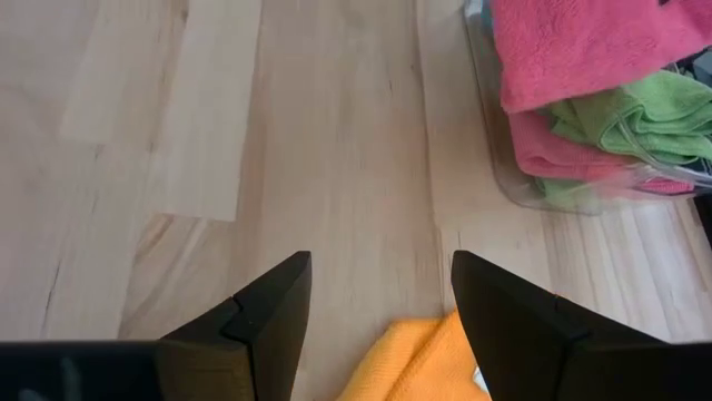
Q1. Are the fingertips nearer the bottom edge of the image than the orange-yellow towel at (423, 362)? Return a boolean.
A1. False.

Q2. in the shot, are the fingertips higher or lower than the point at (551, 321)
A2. In the shot, the fingertips appear higher than the point at (551, 321).

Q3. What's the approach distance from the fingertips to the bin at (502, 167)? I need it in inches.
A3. 8.4 in from the fingertips.

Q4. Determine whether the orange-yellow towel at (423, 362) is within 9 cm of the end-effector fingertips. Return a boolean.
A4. False

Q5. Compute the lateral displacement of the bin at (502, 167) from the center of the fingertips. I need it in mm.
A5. 121 mm right, roughly.

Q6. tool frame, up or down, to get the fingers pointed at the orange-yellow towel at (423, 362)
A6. Go down.

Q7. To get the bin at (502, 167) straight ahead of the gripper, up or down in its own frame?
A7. You'd move down.

